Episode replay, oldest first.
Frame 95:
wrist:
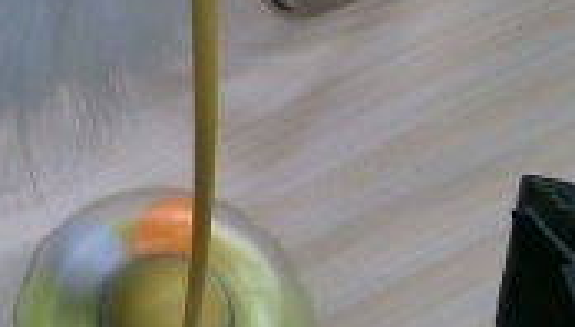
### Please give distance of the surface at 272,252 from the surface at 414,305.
Estimated: 9.4 centimeters.

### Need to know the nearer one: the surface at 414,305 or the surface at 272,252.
The surface at 272,252 is closest.

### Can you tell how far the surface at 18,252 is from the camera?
25.2 centimeters or so.

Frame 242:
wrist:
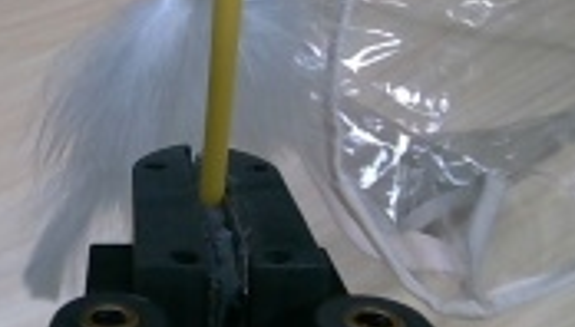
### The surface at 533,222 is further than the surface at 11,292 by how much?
7.3 centimeters farther.

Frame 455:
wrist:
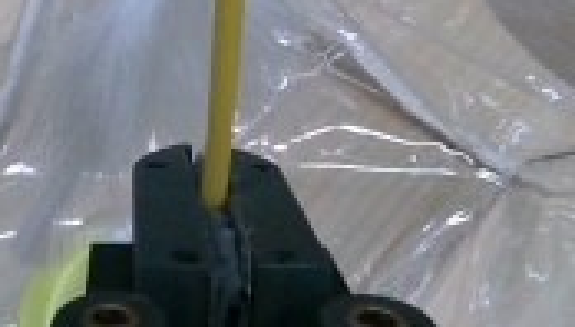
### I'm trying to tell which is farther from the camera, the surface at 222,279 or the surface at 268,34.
I'd go with the surface at 268,34.

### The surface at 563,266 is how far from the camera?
The depth is 32.6 centimeters.

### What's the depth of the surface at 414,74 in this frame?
Its depth is about 34.6 centimeters.

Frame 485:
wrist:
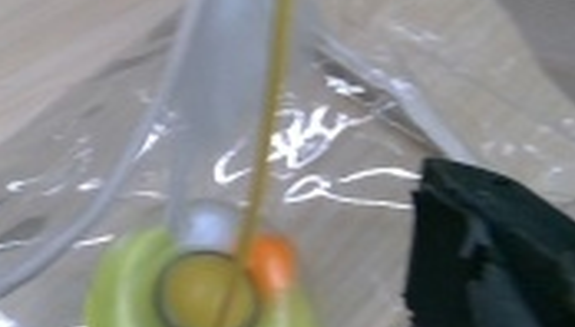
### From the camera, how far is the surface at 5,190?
It's roughly 31.8 centimeters from the lens.

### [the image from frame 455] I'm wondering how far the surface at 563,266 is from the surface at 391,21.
Roughly 13.1 centimeters.

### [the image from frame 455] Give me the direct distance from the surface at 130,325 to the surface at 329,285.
Straight line: 2.5 centimeters.

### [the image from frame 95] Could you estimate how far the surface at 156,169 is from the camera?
Roughly 28.7 centimeters.

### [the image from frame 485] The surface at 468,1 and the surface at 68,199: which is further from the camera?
I think the surface at 468,1.

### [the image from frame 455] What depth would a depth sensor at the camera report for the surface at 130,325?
Roughly 7.2 centimeters.

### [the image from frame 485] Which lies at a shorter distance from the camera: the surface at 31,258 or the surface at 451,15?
It's the surface at 31,258.

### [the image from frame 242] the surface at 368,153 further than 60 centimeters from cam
no

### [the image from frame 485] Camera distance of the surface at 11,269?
It's 29.8 centimeters away.

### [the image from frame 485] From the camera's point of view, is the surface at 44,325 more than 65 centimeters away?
no

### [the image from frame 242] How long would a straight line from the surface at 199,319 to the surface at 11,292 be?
I'd say 30.3 centimeters.

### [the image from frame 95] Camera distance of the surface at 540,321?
Roughly 9.3 centimeters from the viewpoint.

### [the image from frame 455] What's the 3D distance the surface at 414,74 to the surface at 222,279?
Roughly 26.9 centimeters in a straight line.

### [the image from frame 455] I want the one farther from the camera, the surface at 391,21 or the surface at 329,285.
I'd go with the surface at 391,21.

